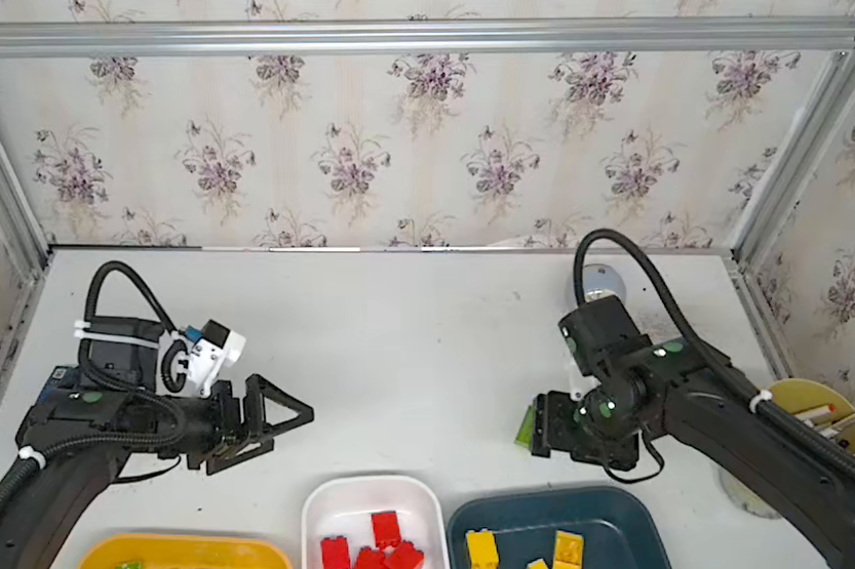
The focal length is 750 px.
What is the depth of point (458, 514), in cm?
87.4
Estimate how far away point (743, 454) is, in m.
0.551
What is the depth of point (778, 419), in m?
0.550
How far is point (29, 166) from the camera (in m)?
1.170
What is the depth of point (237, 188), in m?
1.215
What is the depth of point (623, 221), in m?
1.258
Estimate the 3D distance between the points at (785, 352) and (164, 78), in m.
1.040
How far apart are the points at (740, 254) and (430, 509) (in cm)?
76.4
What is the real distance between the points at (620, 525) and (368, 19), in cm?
73.3
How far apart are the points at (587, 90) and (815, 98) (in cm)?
31.8
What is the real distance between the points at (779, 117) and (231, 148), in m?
0.823
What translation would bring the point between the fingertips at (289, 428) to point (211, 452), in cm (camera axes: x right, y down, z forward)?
-6.7, 1.3, -8.0
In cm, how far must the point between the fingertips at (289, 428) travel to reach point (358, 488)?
14.8
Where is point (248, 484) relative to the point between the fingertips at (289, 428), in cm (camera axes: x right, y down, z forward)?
-7.1, 9.6, 16.6
